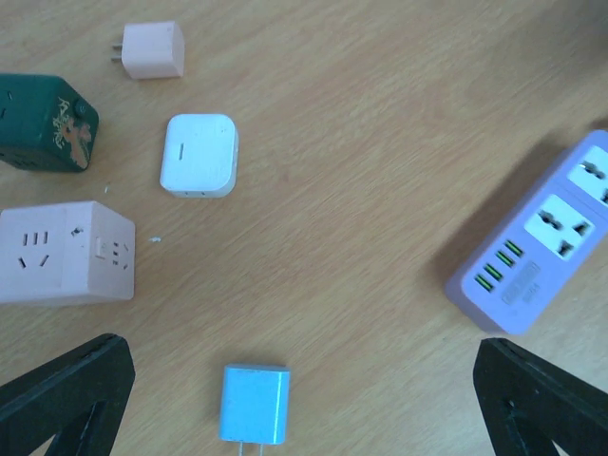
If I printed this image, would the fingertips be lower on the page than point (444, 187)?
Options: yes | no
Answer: yes
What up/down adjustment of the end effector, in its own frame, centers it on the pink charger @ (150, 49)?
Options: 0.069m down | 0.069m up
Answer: 0.069m up
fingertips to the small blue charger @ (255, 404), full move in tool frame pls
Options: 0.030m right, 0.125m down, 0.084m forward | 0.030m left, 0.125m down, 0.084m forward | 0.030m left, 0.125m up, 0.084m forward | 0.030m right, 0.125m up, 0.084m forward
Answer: 0.030m left, 0.125m down, 0.084m forward
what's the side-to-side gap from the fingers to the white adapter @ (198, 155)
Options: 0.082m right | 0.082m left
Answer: 0.082m left
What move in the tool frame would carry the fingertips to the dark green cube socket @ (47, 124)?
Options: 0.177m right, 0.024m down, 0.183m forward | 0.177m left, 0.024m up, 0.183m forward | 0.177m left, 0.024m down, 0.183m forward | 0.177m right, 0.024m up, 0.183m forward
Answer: 0.177m left, 0.024m up, 0.183m forward
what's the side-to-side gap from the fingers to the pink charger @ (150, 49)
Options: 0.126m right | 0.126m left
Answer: 0.126m left
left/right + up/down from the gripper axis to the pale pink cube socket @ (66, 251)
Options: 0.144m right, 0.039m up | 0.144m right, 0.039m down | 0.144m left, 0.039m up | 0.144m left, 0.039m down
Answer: 0.144m left, 0.039m down
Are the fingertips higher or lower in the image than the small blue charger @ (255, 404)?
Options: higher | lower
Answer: higher
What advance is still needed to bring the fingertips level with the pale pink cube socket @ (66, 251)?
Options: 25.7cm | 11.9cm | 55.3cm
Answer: 11.9cm
